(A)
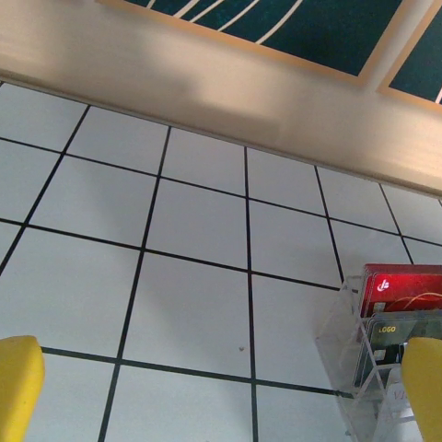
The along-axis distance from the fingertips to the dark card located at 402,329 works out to 0.137 m.
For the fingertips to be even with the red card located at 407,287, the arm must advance 0.163 m.
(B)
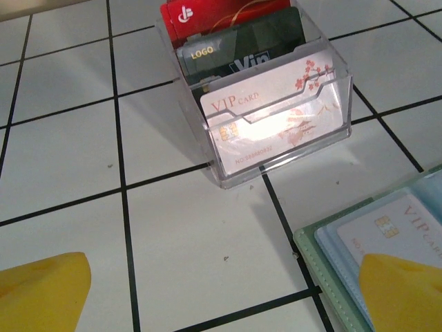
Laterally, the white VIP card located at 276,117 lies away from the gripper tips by 0.035 m to the right.
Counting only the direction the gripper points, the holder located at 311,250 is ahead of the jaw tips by 0.048 m.
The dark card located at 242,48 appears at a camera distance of 0.186 m.
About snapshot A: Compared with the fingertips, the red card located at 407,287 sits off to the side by 0.147 m to the right.
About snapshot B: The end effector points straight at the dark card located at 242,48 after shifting 0.013 m to the right and 0.062 m up.
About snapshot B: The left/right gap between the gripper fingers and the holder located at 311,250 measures 0.050 m to the right.
